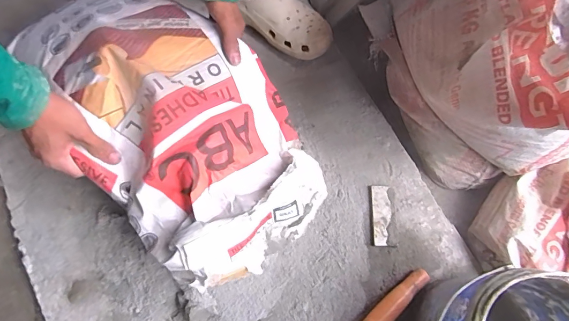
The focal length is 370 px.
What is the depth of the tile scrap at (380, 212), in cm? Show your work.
Endpoints: (380, 185), (383, 246)
Physical span: about 10.4 cm
Apparent span = sqrt((383 - 380)^2 + (246 - 185)^2) = 61 px
Distance from the camera = focal length * physical span / apparent span = 370 * 10.4 / 61 = 63.1 cm
